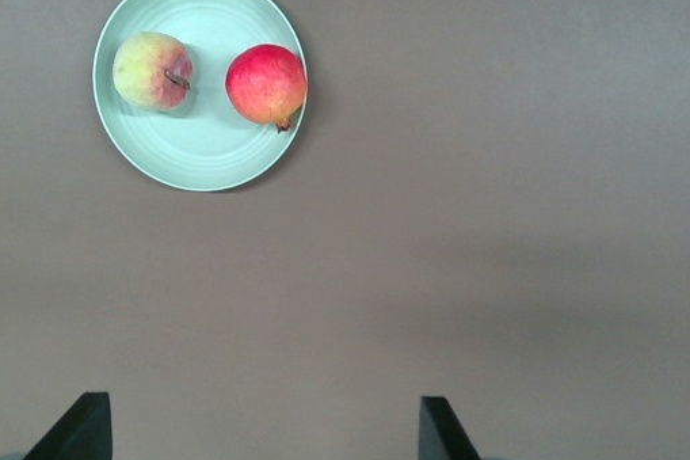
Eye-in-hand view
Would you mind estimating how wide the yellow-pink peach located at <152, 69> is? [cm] Best guess: 7.5cm.
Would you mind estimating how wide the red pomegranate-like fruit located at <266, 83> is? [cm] Best guess: 7.9cm.
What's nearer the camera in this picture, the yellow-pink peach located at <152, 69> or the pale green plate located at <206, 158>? The nearer one is the yellow-pink peach.
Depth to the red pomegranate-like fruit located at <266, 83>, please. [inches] 19.9in.
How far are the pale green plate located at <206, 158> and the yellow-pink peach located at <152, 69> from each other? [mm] ~117mm
